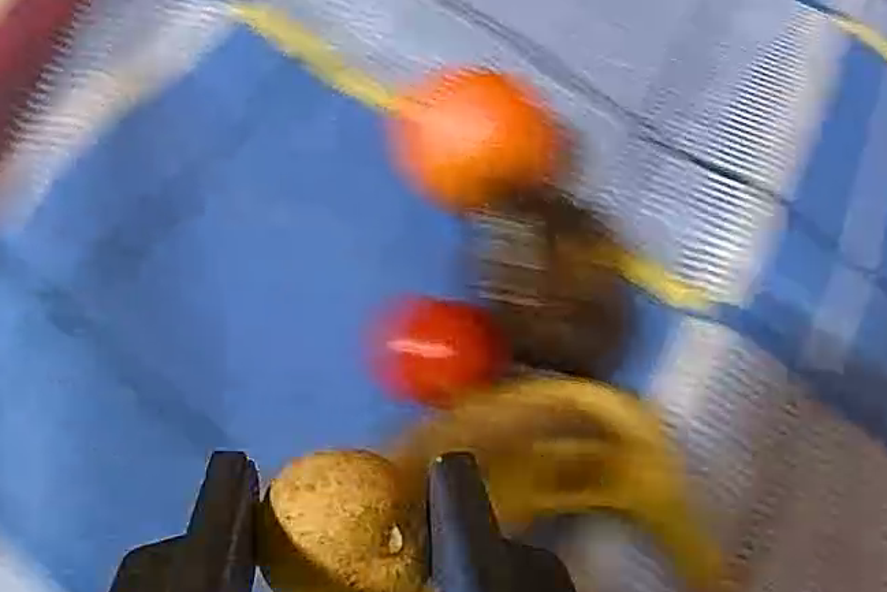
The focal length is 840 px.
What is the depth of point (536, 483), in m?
0.176
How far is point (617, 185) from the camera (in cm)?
24.0
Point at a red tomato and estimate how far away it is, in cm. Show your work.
Pixel: (438, 349)
Endpoints: (378, 340), (505, 366)
Apparent size = sqrt((505 - 378)^2 + (366 - 340)^2) = 130 px
Actual size ≈ 3.0 cm
Distance from the camera = focal length * actual size / apparent size = 840 * 3.0 / 130 = 19.4 cm
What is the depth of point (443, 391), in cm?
18.7
